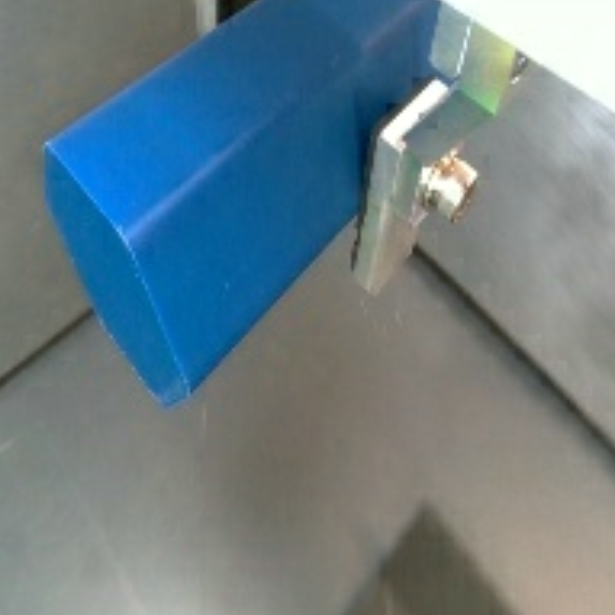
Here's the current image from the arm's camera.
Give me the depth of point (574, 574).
Approx. 29.0 cm.
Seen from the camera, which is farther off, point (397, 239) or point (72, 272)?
Point (72, 272).
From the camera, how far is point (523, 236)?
Approx. 33.5 cm.
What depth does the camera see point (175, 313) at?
Approx. 10.0 cm.
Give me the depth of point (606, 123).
Approx. 31.5 cm.
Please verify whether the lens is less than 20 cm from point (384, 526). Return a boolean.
False
